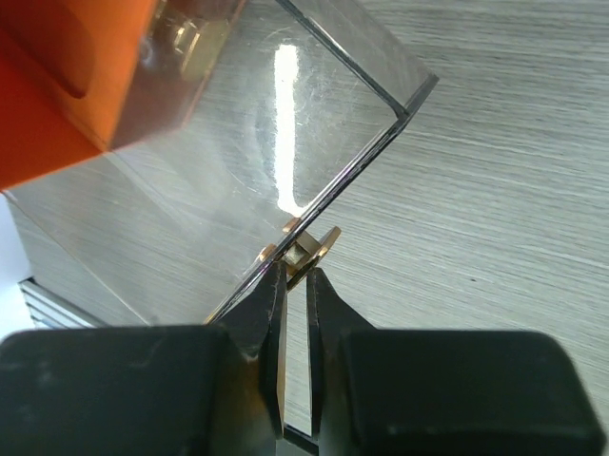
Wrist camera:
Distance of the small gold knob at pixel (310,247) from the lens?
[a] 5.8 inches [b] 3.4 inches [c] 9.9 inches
a
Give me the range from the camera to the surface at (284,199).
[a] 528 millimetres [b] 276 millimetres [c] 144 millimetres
b
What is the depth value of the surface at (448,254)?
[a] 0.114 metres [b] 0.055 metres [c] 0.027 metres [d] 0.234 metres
d
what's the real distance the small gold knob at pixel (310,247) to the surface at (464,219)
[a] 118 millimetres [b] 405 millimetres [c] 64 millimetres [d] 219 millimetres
a
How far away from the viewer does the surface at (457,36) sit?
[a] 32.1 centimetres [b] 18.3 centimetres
b
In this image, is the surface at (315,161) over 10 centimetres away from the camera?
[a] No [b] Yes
b
